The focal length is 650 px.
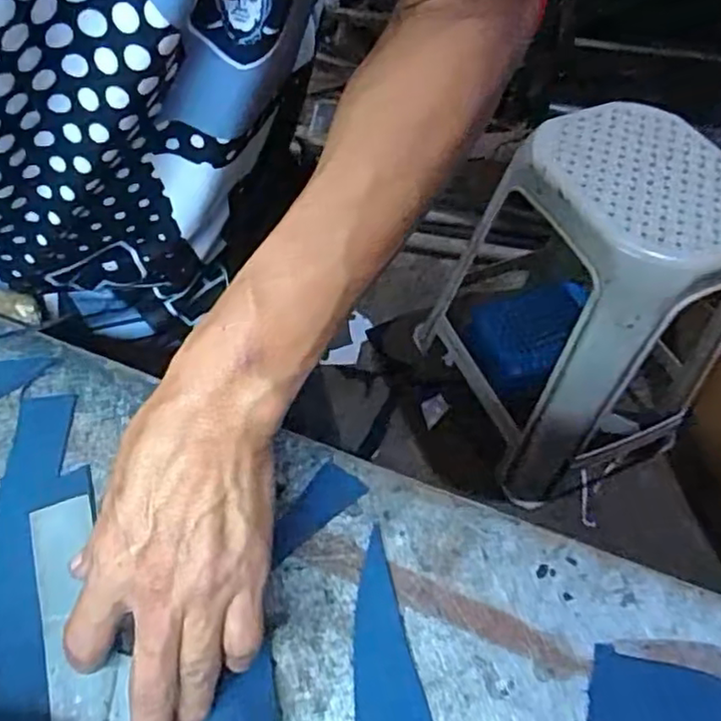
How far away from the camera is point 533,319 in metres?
1.47

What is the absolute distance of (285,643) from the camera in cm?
34.6

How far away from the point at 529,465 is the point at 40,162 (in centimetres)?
102.5

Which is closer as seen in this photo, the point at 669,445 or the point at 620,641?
the point at 620,641

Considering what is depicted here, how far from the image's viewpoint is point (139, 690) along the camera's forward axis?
0.29 metres

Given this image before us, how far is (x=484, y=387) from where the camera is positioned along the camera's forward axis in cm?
126.5

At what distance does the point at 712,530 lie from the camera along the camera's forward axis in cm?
128.7

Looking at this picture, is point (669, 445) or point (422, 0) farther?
point (669, 445)

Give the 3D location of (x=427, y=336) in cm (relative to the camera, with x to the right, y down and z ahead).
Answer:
(12.9, -7.1, 139.2)

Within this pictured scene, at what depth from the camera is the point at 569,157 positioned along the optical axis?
0.94m

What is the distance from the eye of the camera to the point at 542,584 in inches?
14.33

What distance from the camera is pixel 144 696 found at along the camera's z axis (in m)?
0.29

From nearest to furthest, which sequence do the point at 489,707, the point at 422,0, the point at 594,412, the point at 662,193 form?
1. the point at 422,0
2. the point at 489,707
3. the point at 662,193
4. the point at 594,412

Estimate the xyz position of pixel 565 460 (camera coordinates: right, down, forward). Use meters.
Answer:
(0.345, 0.150, 1.218)

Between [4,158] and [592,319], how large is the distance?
32.52 inches

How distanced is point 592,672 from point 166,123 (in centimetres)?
32.9

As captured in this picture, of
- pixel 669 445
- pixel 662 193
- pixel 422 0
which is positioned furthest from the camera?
pixel 669 445

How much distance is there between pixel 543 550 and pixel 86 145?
0.30m

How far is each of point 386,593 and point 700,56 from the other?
129.9 centimetres

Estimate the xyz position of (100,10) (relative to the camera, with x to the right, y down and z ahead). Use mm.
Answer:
(-100, -135, 218)

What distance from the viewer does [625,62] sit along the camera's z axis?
52.31 inches

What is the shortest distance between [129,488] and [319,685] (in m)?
0.14

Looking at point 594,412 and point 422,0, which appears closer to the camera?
point 422,0
